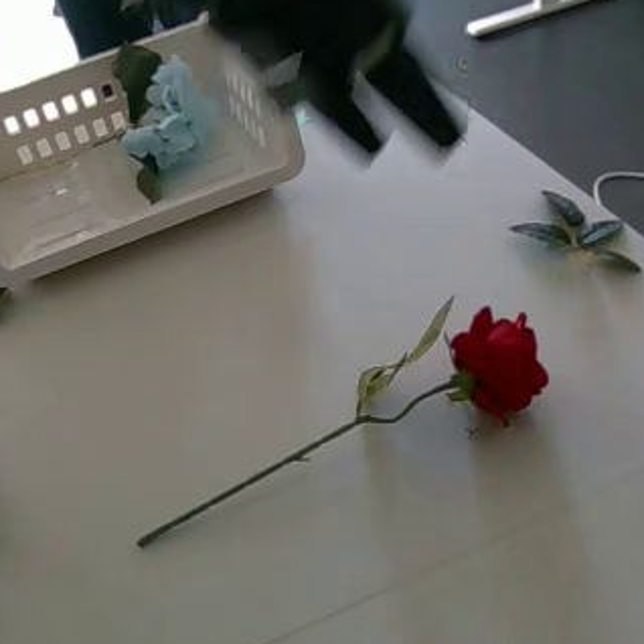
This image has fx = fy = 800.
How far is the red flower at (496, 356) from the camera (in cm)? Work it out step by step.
Actual size ≈ 8.2 cm
Endpoints: (476, 315), (522, 407)
Size in pixels = √((522 − 476)² + (407 − 315)²) = 103 px
Distance = focal length × actual size ÷ size in pixels = 800 × 8.2 ÷ 103 = 63.7 cm
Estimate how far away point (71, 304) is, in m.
0.822
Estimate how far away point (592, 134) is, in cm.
223.5
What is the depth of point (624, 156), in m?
2.140
